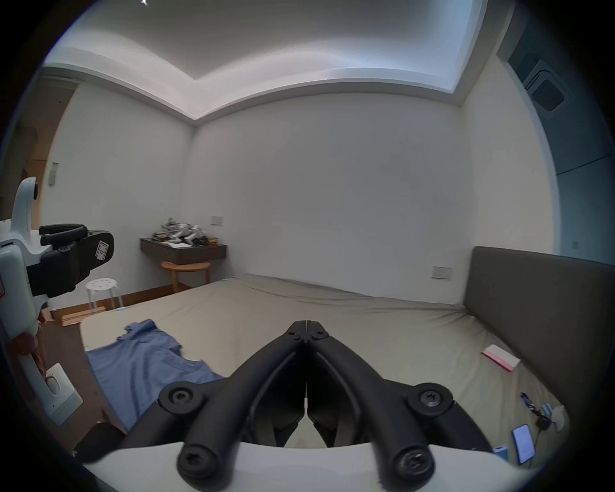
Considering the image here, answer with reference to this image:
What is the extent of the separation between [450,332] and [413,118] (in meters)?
1.668

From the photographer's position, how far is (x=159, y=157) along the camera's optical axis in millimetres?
1568

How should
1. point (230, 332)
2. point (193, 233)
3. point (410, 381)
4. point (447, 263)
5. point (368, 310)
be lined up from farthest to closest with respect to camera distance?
point (193, 233), point (447, 263), point (368, 310), point (230, 332), point (410, 381)

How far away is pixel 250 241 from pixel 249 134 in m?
1.158

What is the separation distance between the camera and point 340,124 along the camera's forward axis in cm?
136.5

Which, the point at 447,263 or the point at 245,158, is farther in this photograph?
the point at 245,158

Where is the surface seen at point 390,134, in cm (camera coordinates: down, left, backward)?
(-94.7, -69.9, -124.7)

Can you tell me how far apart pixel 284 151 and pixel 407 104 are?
4.132ft

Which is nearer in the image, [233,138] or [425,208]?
[425,208]

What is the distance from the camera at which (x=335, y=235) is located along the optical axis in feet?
4.730

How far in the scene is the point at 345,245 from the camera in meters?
1.420

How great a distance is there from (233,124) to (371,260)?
2105 millimetres

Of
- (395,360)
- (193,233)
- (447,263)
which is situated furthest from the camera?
(193,233)

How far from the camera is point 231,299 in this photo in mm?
1058

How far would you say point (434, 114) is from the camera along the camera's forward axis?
1089 mm

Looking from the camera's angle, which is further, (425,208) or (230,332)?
(425,208)

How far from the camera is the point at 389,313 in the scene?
103.6 centimetres

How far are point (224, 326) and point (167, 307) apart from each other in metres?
0.384

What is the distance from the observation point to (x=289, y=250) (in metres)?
1.570

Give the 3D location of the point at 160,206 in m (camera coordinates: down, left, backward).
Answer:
(-0.494, 1.826, -1.734)

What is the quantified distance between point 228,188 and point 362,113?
59.70 inches

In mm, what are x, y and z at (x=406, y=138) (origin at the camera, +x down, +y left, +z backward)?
(-906, -829, -1207)

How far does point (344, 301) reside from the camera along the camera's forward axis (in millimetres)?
1216
